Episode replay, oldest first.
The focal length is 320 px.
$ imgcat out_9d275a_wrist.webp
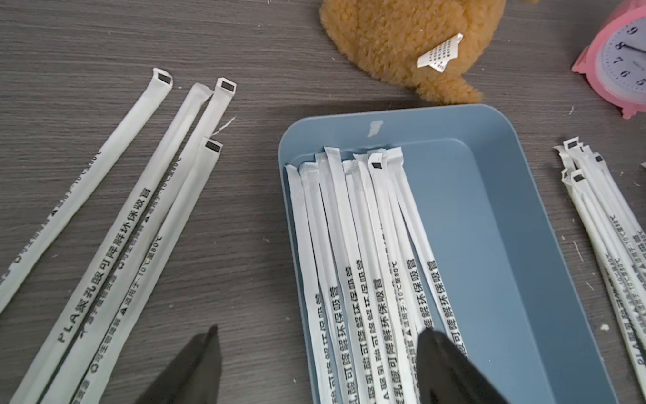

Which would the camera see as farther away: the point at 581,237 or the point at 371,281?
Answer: the point at 581,237
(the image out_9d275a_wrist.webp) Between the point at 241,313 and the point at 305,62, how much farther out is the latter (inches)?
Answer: 2.3 inches
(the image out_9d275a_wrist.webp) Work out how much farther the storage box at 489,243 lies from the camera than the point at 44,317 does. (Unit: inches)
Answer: 3.0 inches
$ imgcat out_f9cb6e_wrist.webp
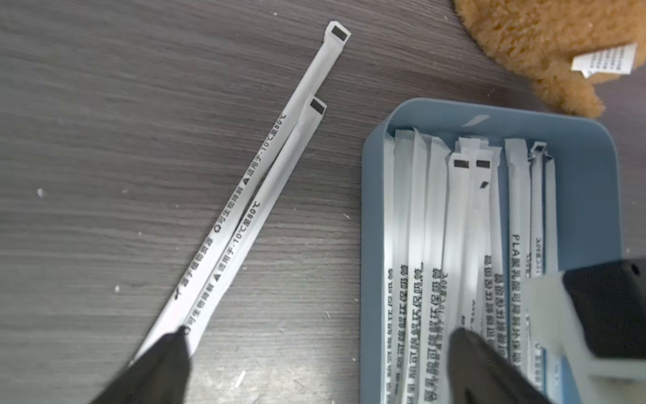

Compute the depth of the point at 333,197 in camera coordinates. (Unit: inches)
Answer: 8.0 inches
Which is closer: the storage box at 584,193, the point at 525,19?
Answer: the point at 525,19
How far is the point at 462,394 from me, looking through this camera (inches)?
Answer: 3.9 inches
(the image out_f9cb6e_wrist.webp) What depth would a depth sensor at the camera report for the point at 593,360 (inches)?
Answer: 5.4 inches
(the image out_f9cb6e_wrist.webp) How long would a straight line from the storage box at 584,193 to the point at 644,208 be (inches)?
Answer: 4.8 inches
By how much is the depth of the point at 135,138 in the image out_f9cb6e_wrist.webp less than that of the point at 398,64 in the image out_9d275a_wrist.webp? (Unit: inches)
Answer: 2.6 inches
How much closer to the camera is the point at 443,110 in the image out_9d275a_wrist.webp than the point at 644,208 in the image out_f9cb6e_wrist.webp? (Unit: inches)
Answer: 2.6 inches
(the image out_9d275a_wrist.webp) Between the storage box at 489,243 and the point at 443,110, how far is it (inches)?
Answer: 4.1 inches
